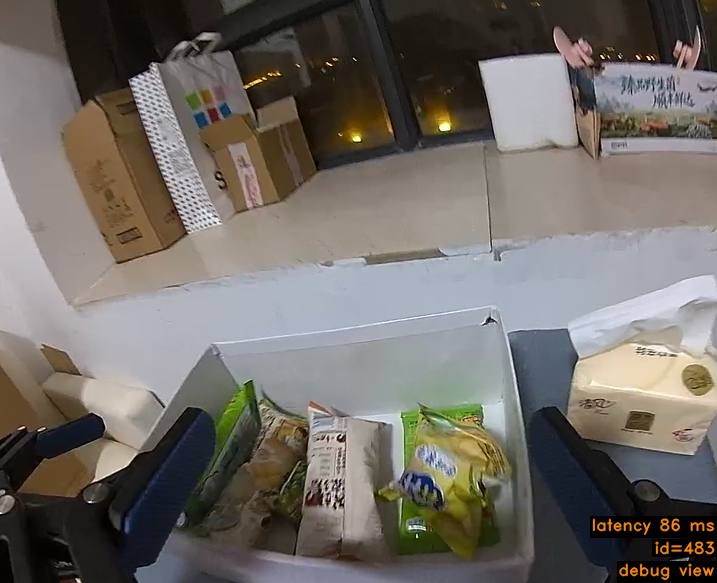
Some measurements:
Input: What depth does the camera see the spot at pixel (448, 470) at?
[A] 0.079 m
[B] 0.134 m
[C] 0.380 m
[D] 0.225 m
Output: D
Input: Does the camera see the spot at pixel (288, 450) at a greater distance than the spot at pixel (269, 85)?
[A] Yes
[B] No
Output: B
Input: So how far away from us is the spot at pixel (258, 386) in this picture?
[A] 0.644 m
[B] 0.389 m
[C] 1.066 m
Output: B
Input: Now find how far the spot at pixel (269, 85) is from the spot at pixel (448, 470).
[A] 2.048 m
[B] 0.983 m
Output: B
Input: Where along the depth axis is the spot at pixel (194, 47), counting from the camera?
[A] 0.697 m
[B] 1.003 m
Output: A
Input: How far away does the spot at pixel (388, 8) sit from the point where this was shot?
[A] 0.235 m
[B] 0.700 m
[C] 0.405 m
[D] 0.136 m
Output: B
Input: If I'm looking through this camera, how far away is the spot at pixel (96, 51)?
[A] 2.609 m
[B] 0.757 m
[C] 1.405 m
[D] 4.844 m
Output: B
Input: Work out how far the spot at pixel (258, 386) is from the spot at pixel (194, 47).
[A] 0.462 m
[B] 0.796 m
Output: B
